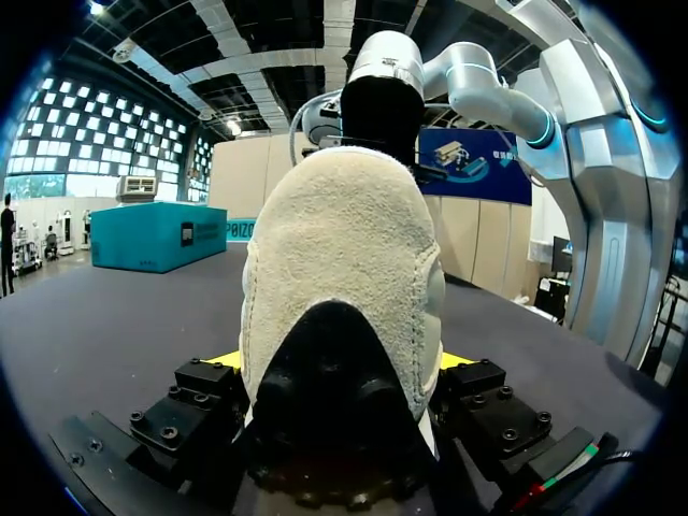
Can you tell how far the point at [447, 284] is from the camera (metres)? 0.413 m
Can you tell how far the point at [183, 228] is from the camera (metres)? 0.415 m
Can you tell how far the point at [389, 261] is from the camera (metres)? 0.057 m
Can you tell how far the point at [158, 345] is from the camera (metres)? 0.135 m
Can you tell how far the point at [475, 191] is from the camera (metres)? 1.593 m
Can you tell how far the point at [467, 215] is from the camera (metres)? 2.114 m
